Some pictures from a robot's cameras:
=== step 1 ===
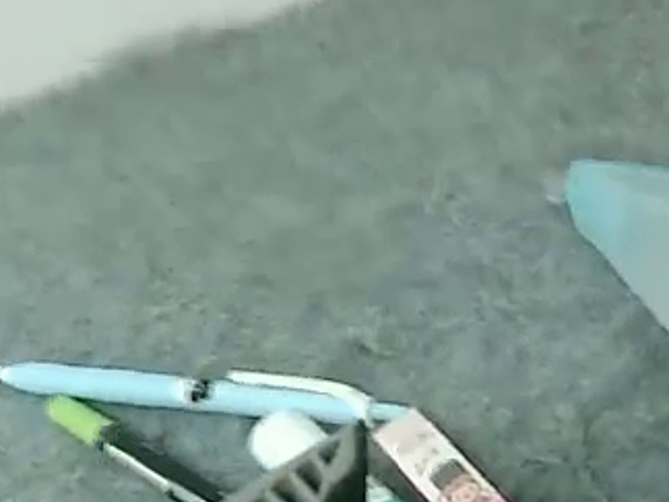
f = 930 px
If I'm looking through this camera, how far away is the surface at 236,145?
About 14.7 in.

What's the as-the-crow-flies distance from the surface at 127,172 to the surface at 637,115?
About 7.7 in.

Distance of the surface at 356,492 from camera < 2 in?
No.

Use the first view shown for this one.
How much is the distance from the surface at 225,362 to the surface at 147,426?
About 1.2 in.

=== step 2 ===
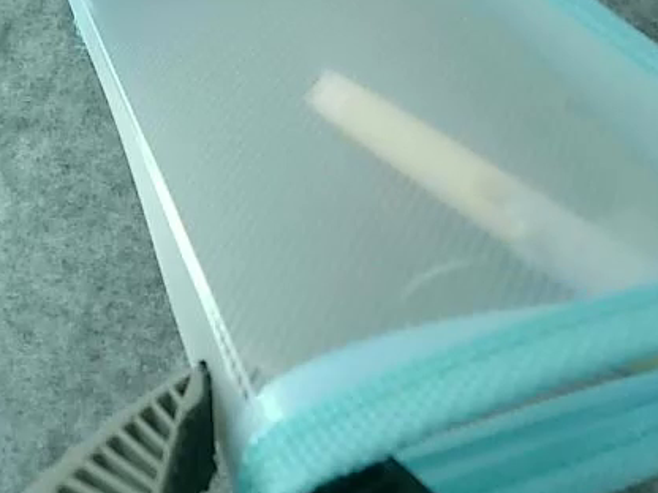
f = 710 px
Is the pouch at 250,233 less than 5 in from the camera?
No.

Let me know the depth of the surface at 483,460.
About 4.8 in.

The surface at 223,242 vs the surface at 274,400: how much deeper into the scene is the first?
About 2.5 in.

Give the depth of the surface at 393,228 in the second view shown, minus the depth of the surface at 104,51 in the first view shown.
-10.4 in.

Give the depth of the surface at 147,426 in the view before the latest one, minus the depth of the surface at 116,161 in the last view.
3.1 in.

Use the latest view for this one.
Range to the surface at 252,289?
About 6.2 in.

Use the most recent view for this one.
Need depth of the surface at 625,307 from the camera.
About 4.4 in.

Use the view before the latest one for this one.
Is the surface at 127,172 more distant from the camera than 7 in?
Yes.

